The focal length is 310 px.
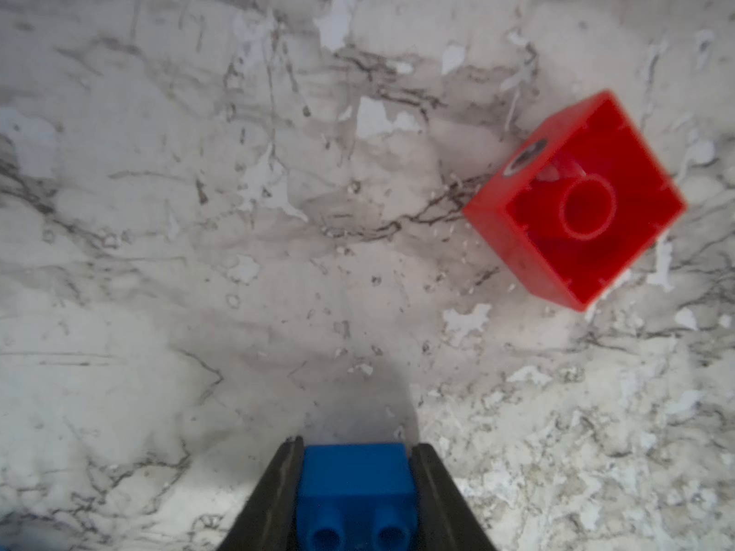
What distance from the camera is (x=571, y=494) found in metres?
0.11

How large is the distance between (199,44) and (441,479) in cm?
11.6

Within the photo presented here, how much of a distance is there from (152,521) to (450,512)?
3.81 inches

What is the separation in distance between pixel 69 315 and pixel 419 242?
0.330 feet

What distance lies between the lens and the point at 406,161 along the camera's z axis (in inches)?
3.41

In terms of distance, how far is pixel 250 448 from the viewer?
0.311ft

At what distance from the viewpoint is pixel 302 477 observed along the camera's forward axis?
8.2 centimetres

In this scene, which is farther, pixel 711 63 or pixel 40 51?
pixel 711 63

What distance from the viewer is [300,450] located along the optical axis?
0.298ft

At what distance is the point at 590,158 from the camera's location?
0.248ft

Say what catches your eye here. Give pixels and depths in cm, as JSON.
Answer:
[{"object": "small blue lego brick", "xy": [355, 482], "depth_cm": 8.0}, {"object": "red brick", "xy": [574, 201], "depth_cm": 7.6}]

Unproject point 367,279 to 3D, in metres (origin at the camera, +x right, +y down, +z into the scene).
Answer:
(0.000, 0.001, 0.091)

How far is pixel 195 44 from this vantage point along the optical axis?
7.6 cm

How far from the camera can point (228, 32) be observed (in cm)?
7.6

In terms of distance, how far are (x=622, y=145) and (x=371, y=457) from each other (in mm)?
96

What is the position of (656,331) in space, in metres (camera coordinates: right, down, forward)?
(0.093, 0.017, 0.105)

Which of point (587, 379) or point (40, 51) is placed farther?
point (587, 379)

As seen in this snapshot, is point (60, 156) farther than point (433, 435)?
No
